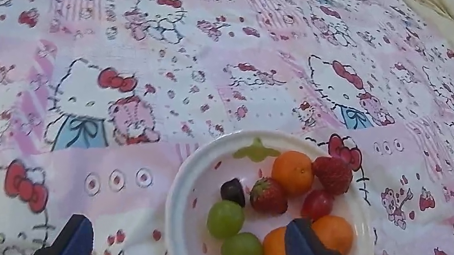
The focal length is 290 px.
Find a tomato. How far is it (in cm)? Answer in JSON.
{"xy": [318, 203], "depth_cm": 24.6}
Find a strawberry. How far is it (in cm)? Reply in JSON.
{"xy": [268, 195], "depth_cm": 24.2}
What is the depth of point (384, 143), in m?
0.308
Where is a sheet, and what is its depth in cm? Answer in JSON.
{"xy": [139, 44], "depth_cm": 35.7}
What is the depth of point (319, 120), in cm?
30.6
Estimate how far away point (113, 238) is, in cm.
21.9
